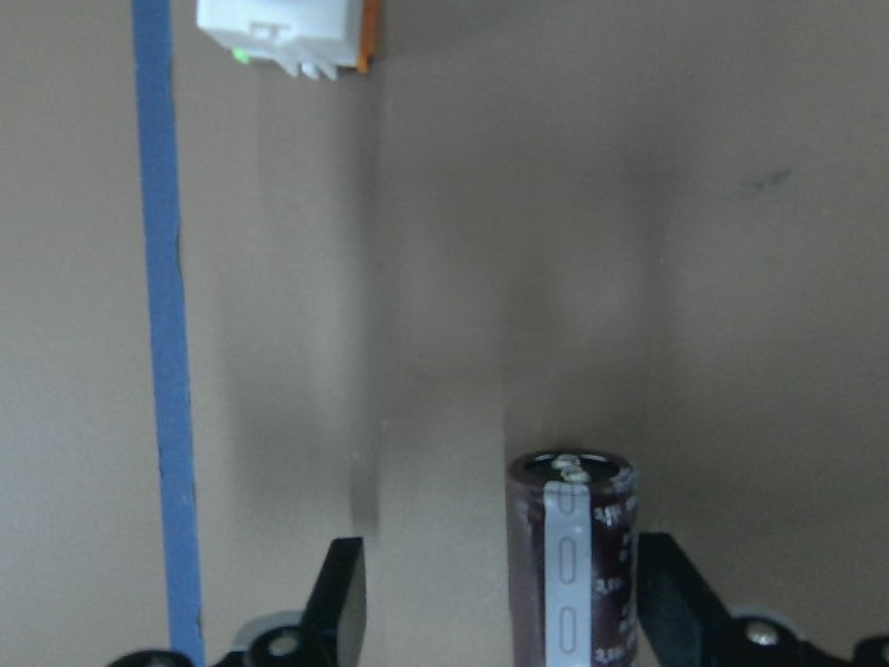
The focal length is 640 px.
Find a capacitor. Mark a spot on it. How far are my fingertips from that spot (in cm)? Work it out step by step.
Where the fingertips would meet: at (498, 566), depth ≈ 16.0 cm
Capacitor: at (570, 496), depth ≈ 13.9 cm
Ahead = object depth - fingertip depth = 13.9 - 16.0 = -2.1 cm
Right of the fingertips ≈ 1.4 cm
Down from the fingertips ≈ -2.3 cm
Straight-line distance = √(ahead² + right² + down²) = √((-2.1)² + 1.4² + (-2.3)²) = 3.4 cm
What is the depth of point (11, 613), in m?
0.183
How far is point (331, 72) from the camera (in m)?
0.155
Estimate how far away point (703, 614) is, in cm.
11.6
